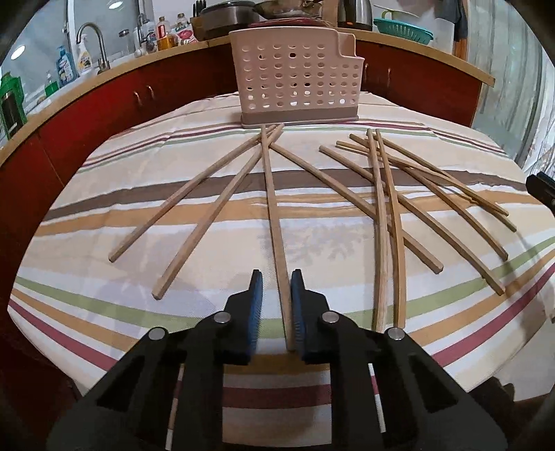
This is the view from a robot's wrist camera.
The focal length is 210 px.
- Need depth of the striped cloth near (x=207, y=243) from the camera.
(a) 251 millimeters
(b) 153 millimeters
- (b) 153 millimeters
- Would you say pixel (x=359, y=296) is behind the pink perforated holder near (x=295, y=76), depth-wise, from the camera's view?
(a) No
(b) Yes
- (a) No
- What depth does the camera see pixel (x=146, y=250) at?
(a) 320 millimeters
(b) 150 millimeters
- (b) 150 millimeters
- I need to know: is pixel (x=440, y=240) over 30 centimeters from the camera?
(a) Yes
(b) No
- (b) No
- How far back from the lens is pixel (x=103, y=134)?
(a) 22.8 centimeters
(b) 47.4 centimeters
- (b) 47.4 centimeters
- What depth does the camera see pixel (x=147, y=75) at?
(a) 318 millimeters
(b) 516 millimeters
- (b) 516 millimeters
